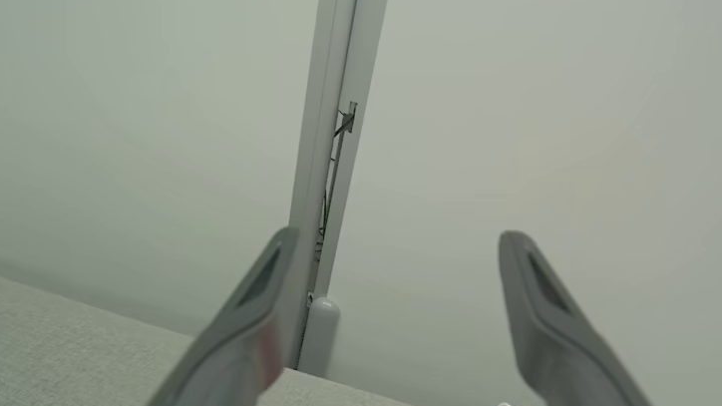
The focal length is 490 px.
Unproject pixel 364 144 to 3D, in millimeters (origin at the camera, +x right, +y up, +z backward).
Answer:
(4, 67, -555)

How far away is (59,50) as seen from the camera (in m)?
0.606

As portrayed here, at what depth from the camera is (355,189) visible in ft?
1.898

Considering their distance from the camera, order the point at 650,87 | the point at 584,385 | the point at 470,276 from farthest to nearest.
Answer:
the point at 470,276
the point at 650,87
the point at 584,385

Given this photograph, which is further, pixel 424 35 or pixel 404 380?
pixel 404 380

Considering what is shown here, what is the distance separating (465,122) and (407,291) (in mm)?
228

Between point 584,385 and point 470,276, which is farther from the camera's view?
point 470,276

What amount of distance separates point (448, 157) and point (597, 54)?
0.180m

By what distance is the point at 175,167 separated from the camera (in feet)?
2.054

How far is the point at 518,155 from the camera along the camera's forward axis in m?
0.514

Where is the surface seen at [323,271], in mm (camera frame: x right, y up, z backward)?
(-47, -87, -633)

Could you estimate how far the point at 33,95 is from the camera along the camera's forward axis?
0.639 m

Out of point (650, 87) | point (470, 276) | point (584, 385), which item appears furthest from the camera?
point (470, 276)

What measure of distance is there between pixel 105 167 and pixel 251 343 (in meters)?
0.652

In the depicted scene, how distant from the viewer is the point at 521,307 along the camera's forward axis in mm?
85

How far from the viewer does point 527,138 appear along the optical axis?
504mm

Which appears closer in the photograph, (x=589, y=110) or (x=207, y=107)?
(x=589, y=110)

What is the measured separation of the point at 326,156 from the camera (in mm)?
574

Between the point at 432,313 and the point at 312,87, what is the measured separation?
31.2 cm

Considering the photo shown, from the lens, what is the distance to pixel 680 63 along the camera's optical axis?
1.443 ft

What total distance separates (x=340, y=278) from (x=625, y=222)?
1.138 feet

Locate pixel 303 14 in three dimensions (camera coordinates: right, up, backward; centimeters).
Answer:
(-5.8, 19.5, -51.7)

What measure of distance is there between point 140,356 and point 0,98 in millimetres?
489
